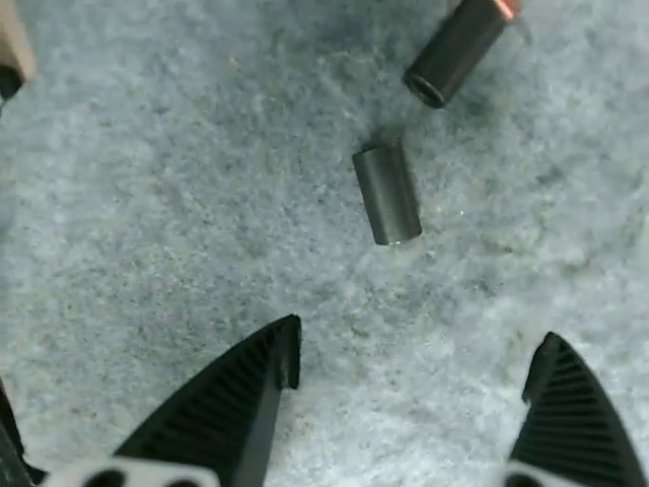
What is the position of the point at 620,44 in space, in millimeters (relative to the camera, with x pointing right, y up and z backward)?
(106, 75, -171)

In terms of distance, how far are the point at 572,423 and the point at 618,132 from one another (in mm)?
133

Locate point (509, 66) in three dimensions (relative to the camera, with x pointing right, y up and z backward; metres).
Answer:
(0.063, 0.065, -0.168)

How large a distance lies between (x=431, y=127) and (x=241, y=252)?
0.08 metres

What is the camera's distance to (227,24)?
156mm

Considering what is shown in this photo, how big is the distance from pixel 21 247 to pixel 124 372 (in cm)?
5.7

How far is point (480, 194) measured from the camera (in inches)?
6.89

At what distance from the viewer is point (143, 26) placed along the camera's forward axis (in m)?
0.15

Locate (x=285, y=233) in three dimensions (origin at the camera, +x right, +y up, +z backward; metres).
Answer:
(-0.020, 0.004, -0.171)

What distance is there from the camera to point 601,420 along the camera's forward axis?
0.286ft

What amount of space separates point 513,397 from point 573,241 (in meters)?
0.07

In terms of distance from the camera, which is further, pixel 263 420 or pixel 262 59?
pixel 262 59

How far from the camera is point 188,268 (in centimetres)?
16.9

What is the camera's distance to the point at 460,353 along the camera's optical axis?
7.27 inches

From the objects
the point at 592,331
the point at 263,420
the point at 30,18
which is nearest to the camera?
the point at 263,420

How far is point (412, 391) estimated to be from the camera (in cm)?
18.4

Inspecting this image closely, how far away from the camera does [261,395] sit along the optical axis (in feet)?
0.32

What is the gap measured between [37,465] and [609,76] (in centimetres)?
26.0

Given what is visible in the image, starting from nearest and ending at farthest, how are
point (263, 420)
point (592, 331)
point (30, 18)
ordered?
point (263, 420) < point (30, 18) < point (592, 331)

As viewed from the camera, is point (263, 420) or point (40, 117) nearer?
point (263, 420)

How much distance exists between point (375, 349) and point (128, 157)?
0.12 m

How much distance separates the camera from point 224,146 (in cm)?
16.3
